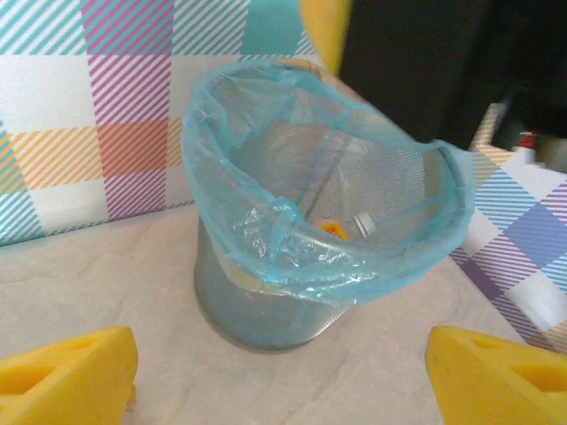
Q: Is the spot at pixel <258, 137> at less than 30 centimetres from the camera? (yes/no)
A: no
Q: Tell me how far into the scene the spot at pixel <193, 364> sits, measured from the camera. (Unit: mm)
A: Looks like 428 millimetres.
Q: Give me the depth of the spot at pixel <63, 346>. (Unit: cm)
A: I'd say 7.7 centimetres.
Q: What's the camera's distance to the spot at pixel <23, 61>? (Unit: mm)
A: It's about 327 millimetres away.
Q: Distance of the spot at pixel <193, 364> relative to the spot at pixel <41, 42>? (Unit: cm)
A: That's roughly 38.1 centimetres.
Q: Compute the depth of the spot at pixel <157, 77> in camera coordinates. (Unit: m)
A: I'd say 0.406 metres.
